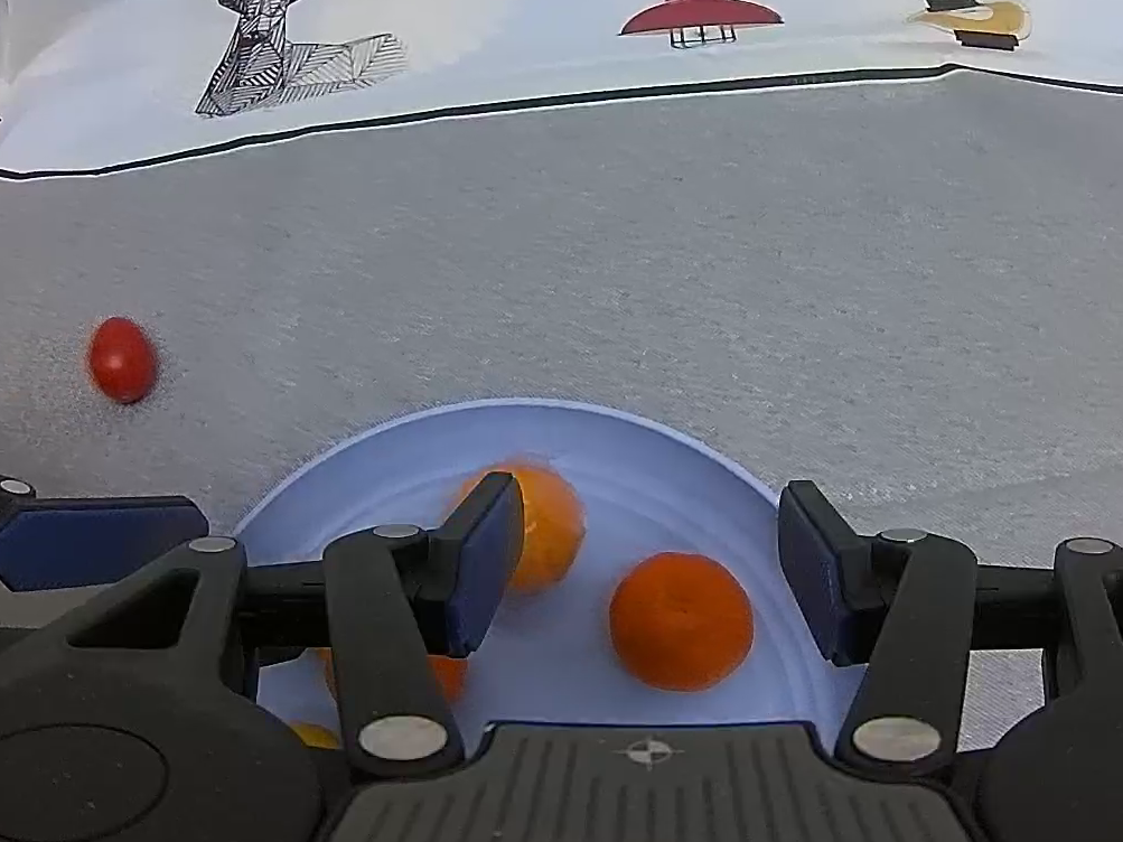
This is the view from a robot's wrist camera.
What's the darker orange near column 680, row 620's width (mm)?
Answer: 38 millimeters.
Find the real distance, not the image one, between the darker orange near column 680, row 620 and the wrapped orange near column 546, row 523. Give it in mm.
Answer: 44 millimeters.
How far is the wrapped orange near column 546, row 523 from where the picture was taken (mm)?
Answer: 215 millimeters.
